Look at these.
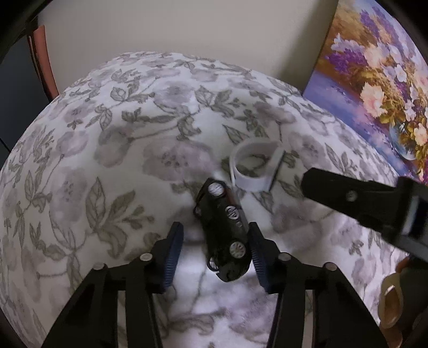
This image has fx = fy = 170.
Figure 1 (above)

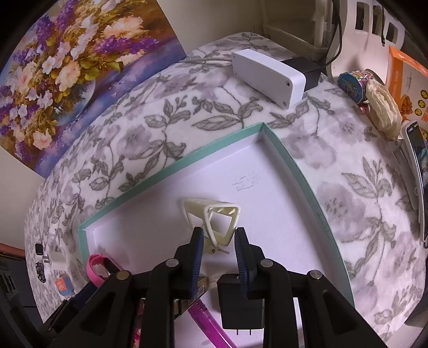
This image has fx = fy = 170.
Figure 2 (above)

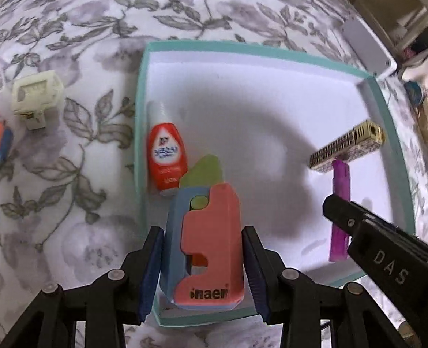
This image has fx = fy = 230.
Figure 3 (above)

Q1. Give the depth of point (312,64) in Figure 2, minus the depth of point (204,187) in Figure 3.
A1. 33mm

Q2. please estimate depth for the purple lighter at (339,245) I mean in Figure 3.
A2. 136mm

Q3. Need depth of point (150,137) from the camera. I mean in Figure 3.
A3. 163mm

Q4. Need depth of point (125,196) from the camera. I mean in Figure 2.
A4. 170mm

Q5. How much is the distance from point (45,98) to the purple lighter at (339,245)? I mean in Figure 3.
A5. 266mm

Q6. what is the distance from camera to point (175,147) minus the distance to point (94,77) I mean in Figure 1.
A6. -72mm

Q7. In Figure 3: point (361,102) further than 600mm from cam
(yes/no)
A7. no

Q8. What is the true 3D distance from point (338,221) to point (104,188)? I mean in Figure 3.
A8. 175mm

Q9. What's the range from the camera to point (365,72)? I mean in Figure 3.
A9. 228mm

